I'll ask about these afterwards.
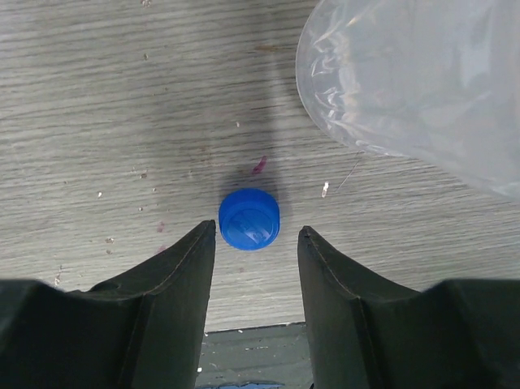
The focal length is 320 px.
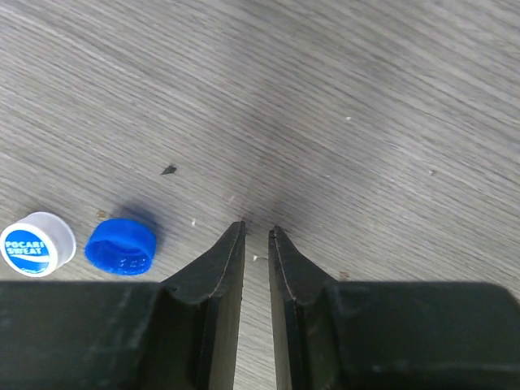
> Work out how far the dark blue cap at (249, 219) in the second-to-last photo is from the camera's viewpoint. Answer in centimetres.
About 14.4 cm
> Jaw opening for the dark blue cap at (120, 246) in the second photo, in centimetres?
About 2.9 cm
